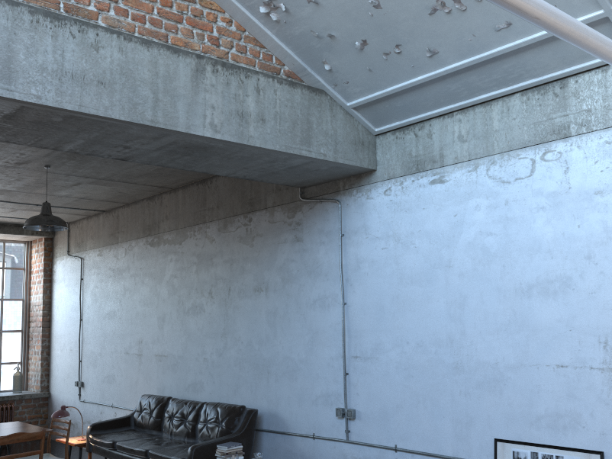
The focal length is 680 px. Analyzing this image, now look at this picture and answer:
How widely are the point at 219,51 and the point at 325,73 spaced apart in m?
1.01

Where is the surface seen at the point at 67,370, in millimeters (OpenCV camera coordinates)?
(-4199, 2493, 11904)

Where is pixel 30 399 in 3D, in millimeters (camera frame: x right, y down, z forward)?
(-4984, 3090, 12246)

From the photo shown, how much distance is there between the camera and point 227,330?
836cm

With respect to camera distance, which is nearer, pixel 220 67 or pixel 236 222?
pixel 220 67

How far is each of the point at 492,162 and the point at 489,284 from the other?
102 centimetres

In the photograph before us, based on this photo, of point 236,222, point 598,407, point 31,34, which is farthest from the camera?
point 236,222

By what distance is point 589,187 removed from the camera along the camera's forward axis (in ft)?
16.4

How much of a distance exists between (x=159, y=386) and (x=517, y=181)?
6.08 meters

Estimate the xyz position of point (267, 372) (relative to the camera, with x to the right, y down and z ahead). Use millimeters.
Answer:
(-439, 1631, 7696)

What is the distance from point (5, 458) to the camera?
628cm

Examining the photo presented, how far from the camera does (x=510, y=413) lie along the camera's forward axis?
211 inches

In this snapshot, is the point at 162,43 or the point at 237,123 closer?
the point at 162,43

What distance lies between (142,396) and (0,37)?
600 centimetres

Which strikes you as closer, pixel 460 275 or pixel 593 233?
pixel 593 233

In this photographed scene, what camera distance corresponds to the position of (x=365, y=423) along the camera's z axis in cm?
650

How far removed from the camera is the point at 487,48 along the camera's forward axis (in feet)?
17.2

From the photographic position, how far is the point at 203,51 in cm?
557

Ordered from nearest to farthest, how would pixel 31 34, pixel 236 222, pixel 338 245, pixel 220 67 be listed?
1. pixel 31 34
2. pixel 220 67
3. pixel 338 245
4. pixel 236 222

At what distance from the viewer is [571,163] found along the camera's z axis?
513 centimetres

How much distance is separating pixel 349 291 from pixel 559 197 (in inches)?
94.0

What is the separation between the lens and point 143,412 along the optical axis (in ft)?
29.5

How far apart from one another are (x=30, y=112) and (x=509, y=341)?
398 centimetres
